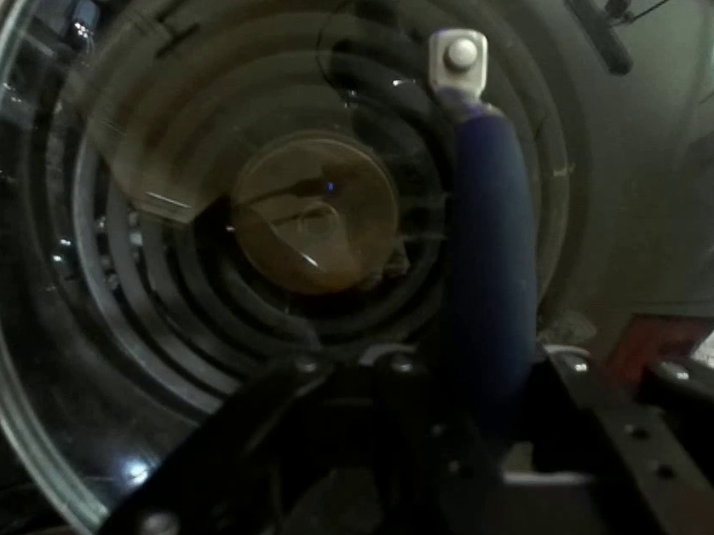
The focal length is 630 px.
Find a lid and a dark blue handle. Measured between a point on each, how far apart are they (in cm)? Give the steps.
Lid: pixel (203, 188), depth ≈ 22.7 cm
Dark blue handle: pixel (491, 306), depth ≈ 11.7 cm
Gap in the image plane ≈ 8.8 cm
Depth gap = 22.7 - 11.7 = 11.0 cm
Total distance = √(gap in the image plane² + depth gap²) = √(8.8² + 11.0²) = 14.1 cm
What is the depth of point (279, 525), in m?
0.093
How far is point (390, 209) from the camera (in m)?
0.233
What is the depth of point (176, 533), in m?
0.083
